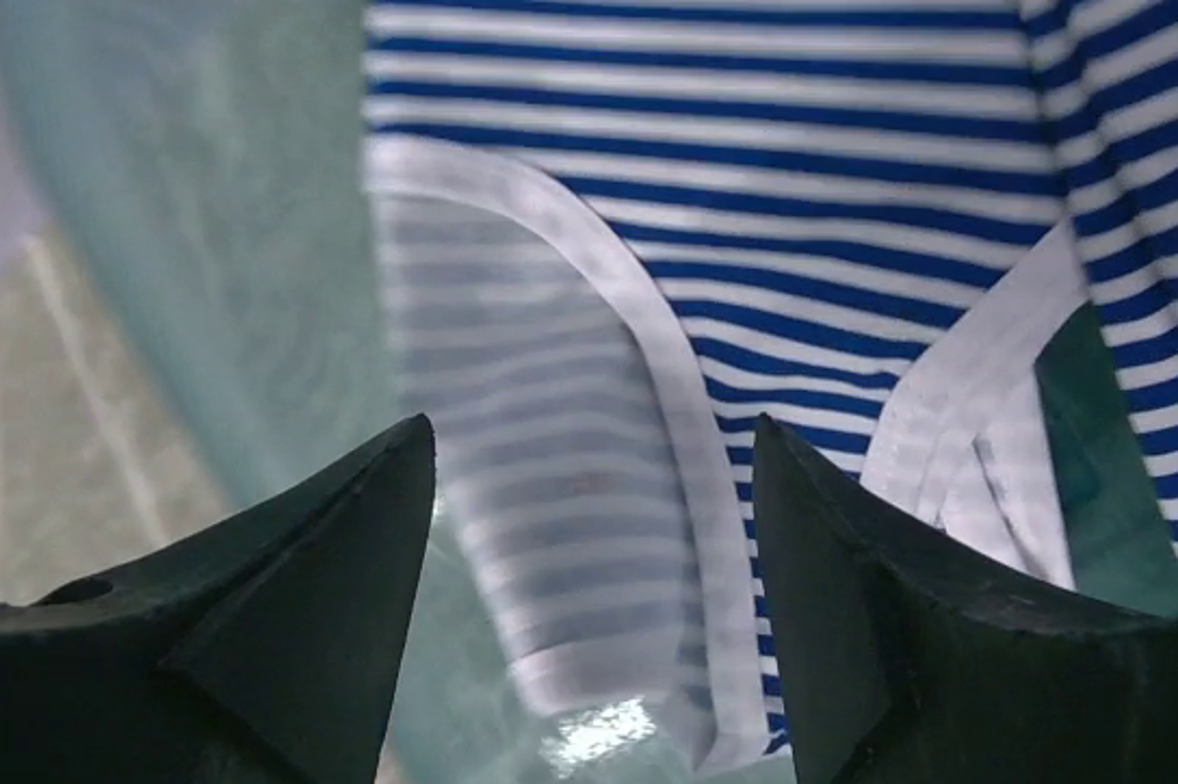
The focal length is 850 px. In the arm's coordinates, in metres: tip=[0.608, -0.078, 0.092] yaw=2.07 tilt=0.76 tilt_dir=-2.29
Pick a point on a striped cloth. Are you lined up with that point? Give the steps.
Striped cloth: pixel (841, 68)
Where the gripper would land, going straight down: (668, 378)
Error right in the picture: about 0.037 m
Error up in the picture: about 0.066 m
Picture right, in the arm's axes = (cos(yaw), sin(yaw)) = (cos(2.07), sin(2.07)) = (-0.479, 0.878)
Picture up, in the arm's axes = (-sin(yaw), cos(yaw)) = (-0.878, -0.479)
Move = error right * picture right + error up * picture up = 0.037 * (-0.479, 0.878) + 0.066 * (-0.878, -0.479) = (-0.076, 0.001) m
Target = tip + move = (0.608, -0.078) + (-0.076, 0.001) = (0.532, -0.077) m
Distance to move = sqrt((-0.076)^2 + 0.001^2) = 0.076 m
Lined up (within 0.02 m)? 0.076 >= 0.02, so no
